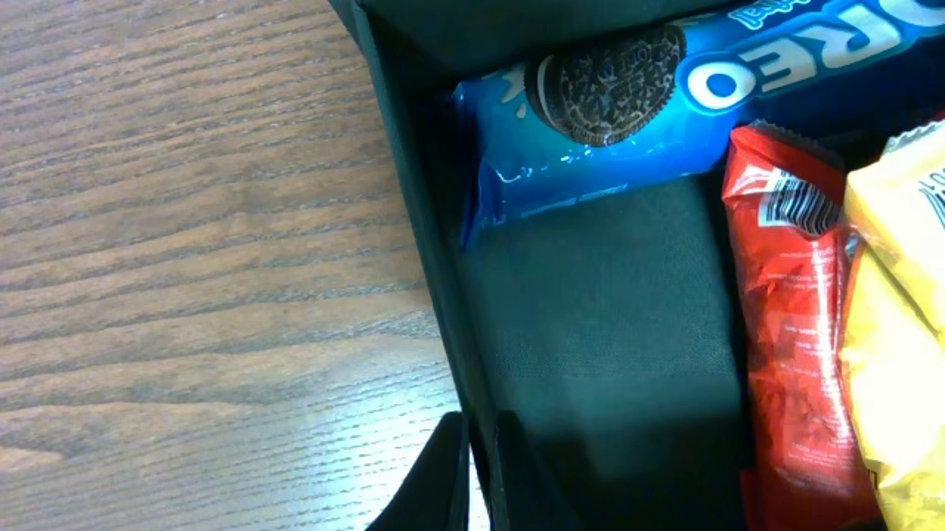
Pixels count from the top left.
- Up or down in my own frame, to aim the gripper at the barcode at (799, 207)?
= up
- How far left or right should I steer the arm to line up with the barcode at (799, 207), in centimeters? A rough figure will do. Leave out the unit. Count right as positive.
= 9
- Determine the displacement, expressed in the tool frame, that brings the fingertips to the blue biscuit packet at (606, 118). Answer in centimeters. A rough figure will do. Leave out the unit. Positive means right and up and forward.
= 3, 5, 6
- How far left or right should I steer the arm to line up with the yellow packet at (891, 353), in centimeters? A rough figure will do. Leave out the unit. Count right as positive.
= 10
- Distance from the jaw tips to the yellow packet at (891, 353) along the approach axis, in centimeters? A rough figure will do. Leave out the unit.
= 2
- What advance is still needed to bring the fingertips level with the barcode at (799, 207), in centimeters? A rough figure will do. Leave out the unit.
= 5
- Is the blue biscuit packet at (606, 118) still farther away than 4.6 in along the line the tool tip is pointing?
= nope
